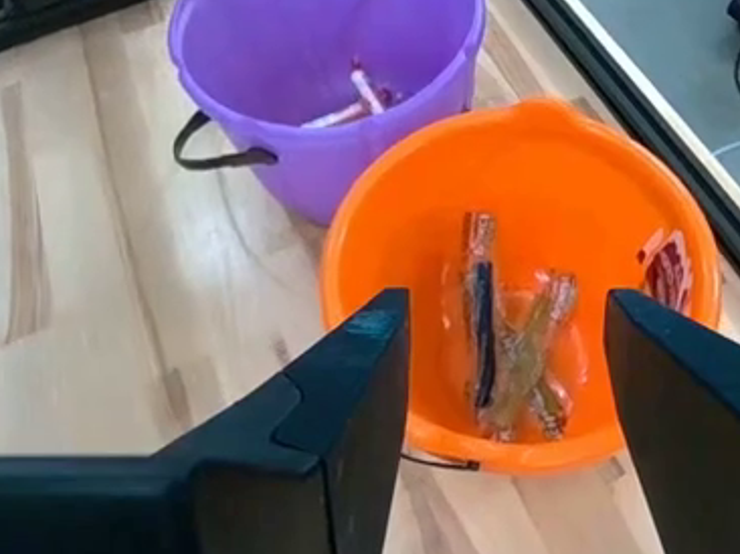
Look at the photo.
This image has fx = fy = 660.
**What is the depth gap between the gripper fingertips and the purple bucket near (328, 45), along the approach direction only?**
38.8 cm in the pointing direction.

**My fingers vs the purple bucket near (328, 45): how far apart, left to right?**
Roughly 10.7 cm left for the purple bucket near (328, 45).

